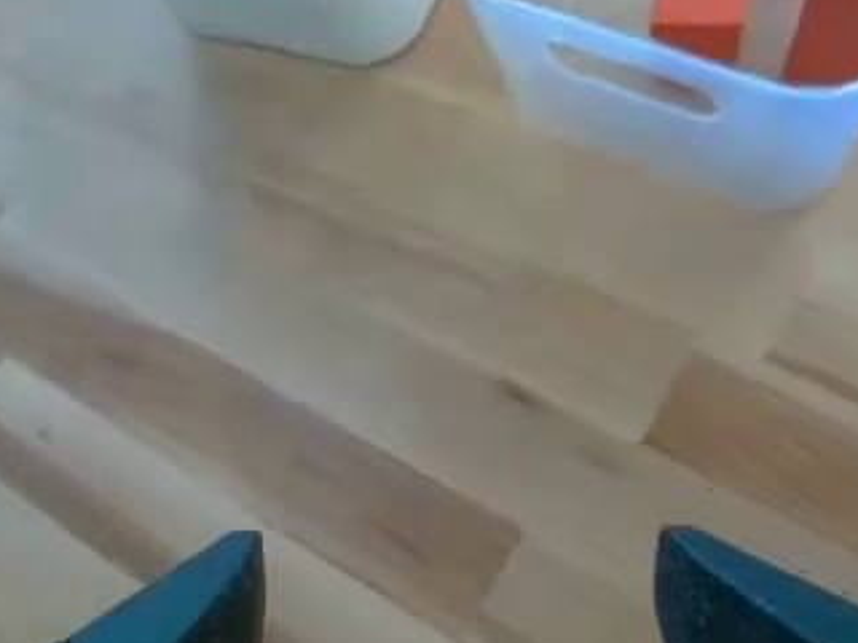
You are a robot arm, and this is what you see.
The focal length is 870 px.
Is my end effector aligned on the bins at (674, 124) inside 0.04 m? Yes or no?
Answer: no
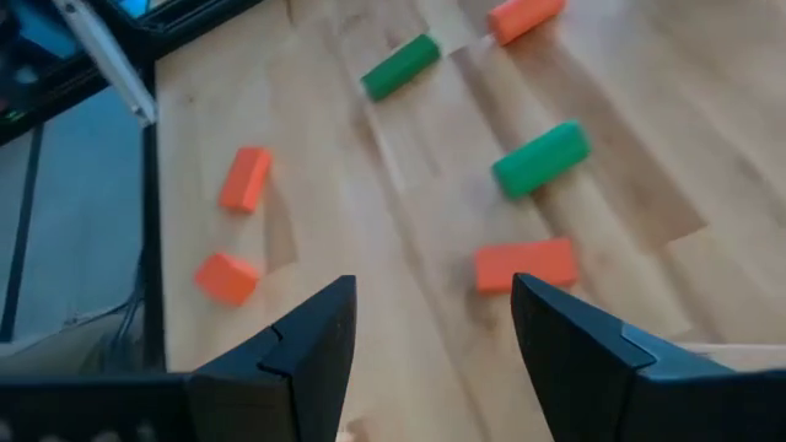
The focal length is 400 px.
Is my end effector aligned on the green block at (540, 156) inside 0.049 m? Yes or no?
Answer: no
